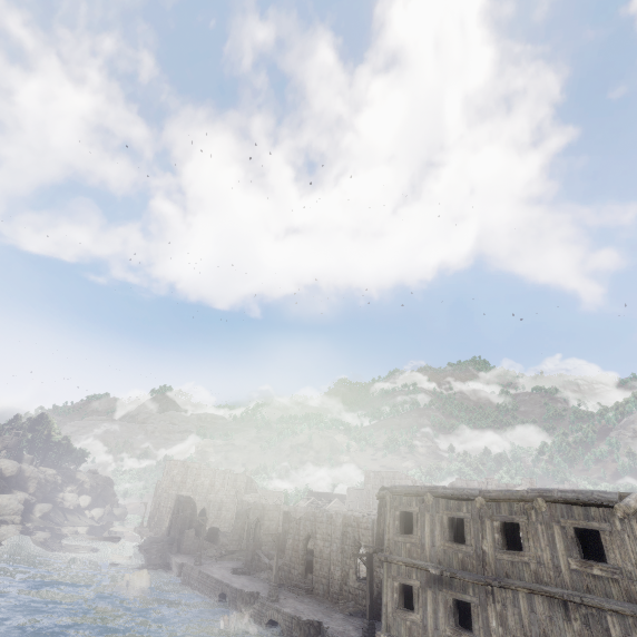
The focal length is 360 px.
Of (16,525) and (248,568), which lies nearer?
(248,568)

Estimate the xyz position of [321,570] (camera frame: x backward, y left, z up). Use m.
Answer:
(-31.51, -0.14, -23.06)

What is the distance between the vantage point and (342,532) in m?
31.0

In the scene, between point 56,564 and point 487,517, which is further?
point 56,564

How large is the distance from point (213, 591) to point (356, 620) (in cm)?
1537

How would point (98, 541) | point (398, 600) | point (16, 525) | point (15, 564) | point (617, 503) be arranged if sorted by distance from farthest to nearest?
point (16, 525) > point (98, 541) > point (15, 564) > point (398, 600) > point (617, 503)

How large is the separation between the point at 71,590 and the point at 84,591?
1.16 metres

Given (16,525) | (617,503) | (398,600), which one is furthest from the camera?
(16,525)

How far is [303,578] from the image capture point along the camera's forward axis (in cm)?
3318

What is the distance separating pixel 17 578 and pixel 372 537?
118 feet

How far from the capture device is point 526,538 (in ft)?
41.3

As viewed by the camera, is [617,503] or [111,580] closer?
[617,503]

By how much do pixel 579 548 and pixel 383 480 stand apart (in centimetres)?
4521

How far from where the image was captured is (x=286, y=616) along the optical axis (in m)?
25.1

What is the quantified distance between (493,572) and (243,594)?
26.0m

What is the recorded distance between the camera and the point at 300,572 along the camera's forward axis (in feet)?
109

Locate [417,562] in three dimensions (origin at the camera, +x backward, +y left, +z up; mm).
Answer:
(-14782, -4070, -10356)

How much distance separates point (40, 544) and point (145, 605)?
33.2 metres

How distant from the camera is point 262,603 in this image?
89.7 feet

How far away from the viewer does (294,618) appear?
966 inches

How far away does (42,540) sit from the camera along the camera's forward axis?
2255 inches

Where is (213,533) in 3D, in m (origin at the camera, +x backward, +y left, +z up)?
(-53.14, 16.39, -33.62)

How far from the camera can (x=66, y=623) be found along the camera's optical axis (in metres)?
25.0
